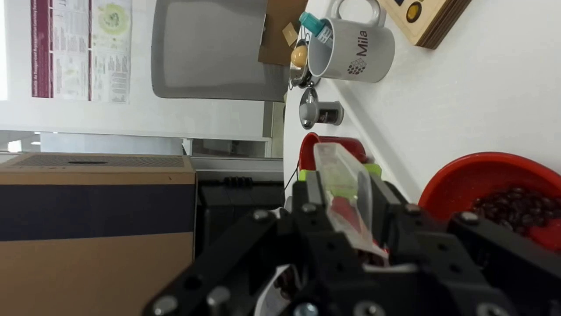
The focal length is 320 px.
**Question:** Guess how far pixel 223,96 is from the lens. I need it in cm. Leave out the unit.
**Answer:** 102.4

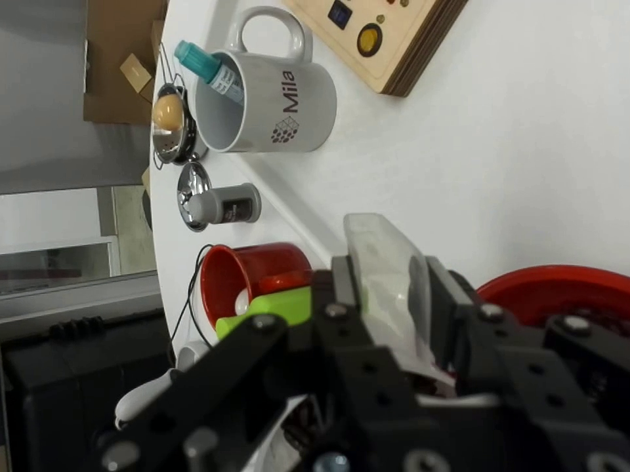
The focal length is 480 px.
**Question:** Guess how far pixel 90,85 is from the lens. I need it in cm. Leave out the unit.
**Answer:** 91.1

